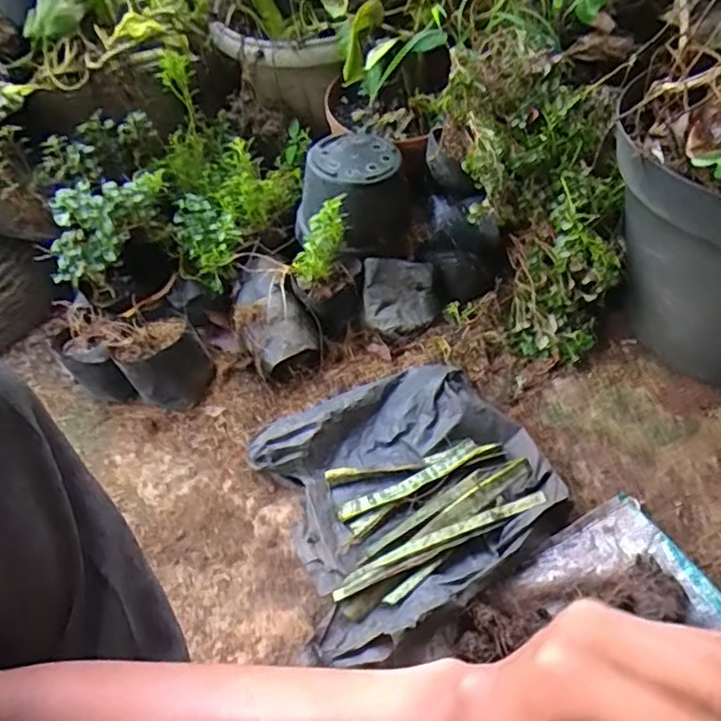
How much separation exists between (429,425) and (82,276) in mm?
522

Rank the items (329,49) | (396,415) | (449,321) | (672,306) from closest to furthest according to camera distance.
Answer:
1. (672,306)
2. (396,415)
3. (449,321)
4. (329,49)

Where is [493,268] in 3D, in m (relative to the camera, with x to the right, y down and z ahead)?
(0.190, -0.130, 0.868)

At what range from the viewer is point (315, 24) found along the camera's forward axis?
999mm

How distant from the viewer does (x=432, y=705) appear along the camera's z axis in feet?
0.763

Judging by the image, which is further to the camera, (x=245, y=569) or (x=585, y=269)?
(x=585, y=269)

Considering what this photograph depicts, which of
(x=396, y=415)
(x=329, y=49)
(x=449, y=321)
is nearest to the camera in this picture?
(x=396, y=415)

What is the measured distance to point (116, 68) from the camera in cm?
94.6

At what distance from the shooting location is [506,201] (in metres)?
0.799

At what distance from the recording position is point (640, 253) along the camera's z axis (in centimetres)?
66.5

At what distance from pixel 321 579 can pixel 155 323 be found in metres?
0.410

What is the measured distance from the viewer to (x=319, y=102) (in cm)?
103.3

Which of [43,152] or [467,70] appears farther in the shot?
[43,152]

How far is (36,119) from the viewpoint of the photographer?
88.6cm

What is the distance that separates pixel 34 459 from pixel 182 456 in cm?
45.4

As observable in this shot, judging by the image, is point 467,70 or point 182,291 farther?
point 182,291

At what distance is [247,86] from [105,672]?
93.0cm

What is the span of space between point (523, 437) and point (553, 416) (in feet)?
0.218

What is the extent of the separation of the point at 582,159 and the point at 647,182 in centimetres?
14.8

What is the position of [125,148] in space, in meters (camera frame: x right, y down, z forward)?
(-0.352, -0.318, 0.954)

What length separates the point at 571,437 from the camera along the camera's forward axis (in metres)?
0.717

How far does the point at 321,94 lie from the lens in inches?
40.17

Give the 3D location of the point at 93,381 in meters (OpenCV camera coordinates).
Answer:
(-0.363, 0.029, 0.867)
